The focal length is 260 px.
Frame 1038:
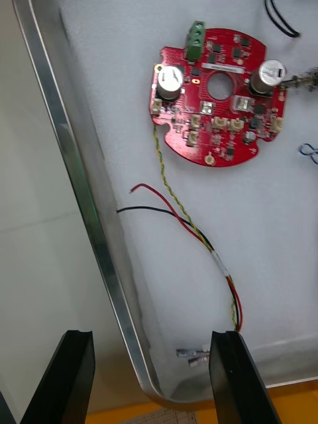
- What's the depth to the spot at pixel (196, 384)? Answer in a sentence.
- In camera coordinates, the spot at pixel (196, 384) has a depth of 22.5 cm.
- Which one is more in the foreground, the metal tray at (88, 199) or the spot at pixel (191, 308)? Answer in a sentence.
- Depth-wise, of the metal tray at (88, 199) and the spot at pixel (191, 308), the nearer is the metal tray at (88, 199).
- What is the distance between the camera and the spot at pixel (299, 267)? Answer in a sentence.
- The distance from the camera to the spot at pixel (299, 267) comes out to 21.1 cm.
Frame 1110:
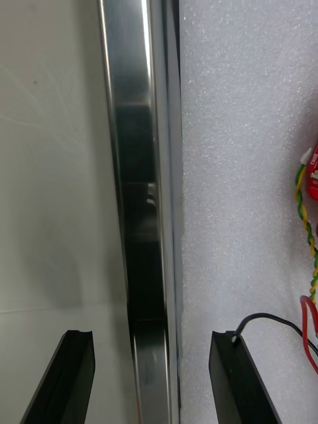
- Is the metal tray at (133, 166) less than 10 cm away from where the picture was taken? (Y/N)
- Y.
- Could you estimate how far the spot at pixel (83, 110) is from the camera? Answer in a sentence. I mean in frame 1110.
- The image puts the spot at pixel (83, 110) at a depth of 8.5 cm.
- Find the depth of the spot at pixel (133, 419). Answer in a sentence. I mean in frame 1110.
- The camera sees the spot at pixel (133, 419) at a depth of 13.8 cm.
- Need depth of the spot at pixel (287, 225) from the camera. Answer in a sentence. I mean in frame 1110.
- The z-distance from the camera to the spot at pixel (287, 225) is 10.1 cm.
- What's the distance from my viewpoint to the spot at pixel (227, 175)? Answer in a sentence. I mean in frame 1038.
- Relative to the camera, the spot at pixel (227, 175) sits at a depth of 19.5 cm.
